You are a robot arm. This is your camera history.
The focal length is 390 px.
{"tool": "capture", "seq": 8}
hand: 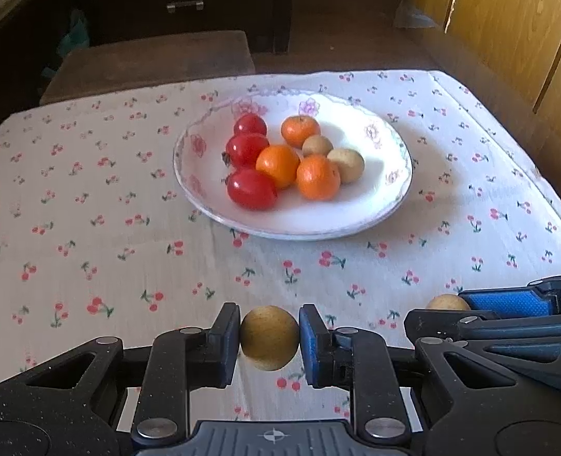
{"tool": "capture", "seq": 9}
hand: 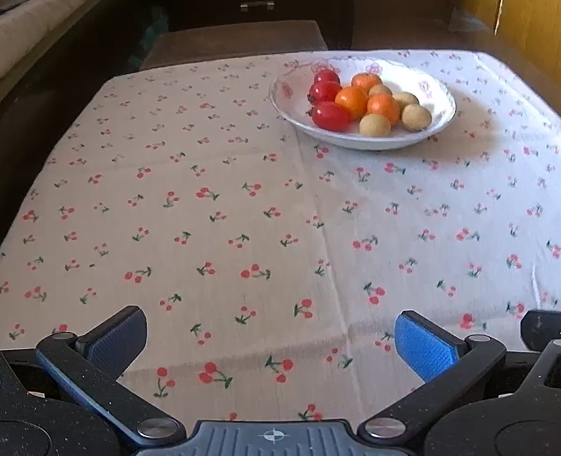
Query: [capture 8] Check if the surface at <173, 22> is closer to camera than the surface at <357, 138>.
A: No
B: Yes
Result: A
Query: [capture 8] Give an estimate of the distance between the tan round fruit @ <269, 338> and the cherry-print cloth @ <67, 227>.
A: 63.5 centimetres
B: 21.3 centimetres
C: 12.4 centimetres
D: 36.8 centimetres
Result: B
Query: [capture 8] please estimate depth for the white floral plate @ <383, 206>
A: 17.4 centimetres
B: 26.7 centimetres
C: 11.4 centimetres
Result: B
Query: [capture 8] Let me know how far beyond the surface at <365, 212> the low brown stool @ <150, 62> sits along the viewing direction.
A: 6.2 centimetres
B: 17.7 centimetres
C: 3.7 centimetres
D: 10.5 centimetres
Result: B
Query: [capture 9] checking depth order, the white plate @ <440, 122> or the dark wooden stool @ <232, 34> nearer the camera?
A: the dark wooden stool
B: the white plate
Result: B
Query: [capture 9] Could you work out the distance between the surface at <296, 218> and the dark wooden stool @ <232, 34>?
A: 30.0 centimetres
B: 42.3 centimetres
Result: B
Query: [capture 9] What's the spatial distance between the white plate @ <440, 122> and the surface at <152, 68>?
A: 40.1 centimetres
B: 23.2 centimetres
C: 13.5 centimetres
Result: A
